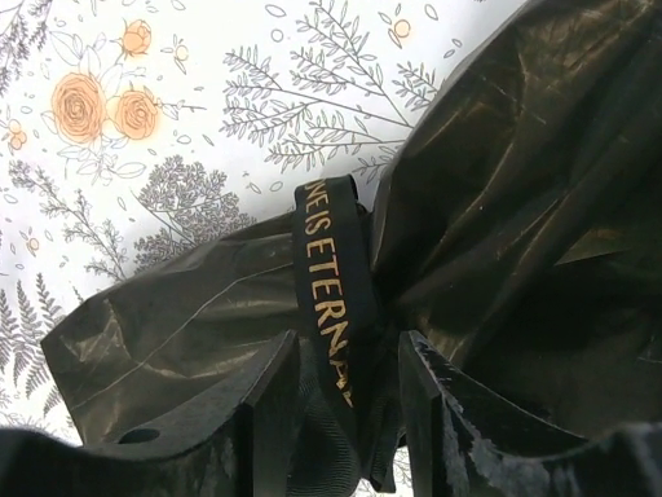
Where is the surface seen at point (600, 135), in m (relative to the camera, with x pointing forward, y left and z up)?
(0.131, -0.071, 0.030)

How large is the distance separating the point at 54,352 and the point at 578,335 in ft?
0.815

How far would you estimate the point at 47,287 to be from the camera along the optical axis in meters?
0.330

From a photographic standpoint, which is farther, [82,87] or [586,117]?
[82,87]

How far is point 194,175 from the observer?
0.280 metres

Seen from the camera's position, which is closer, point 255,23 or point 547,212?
point 547,212

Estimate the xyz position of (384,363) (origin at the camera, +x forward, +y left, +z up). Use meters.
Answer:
(0.155, -0.017, -0.035)

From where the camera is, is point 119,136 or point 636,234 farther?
point 119,136

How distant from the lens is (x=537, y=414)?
15.8cm

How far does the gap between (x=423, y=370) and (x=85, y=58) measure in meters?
0.278

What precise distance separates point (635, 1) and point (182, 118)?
21.7cm

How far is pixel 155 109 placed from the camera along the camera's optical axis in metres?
0.283

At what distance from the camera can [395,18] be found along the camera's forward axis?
233mm

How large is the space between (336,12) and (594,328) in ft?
0.585

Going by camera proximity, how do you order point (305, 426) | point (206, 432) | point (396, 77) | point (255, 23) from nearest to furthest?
point (206, 432) < point (305, 426) < point (396, 77) < point (255, 23)

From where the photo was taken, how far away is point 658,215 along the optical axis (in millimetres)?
137

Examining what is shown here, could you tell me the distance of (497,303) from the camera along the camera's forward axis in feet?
0.473

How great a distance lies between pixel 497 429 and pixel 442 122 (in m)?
0.099

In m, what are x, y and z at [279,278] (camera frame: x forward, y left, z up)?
(0.188, 0.019, -0.011)

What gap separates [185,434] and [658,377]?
0.147 meters

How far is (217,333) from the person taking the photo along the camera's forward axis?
8.22 inches

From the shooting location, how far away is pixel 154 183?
11.40 inches

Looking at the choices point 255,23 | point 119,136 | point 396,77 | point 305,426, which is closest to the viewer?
point 305,426
